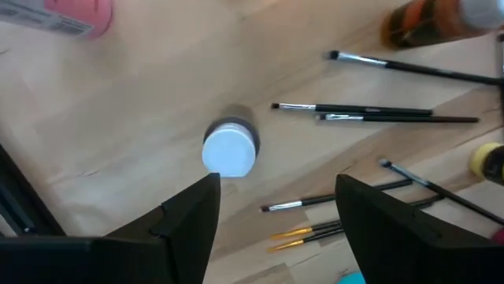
Operator: What translation, in mm, carries the fingertip point onto the brown paint bottle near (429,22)? Express it along the camera axes: x right, y down, z forward.
Robot: [96, -92, 42]
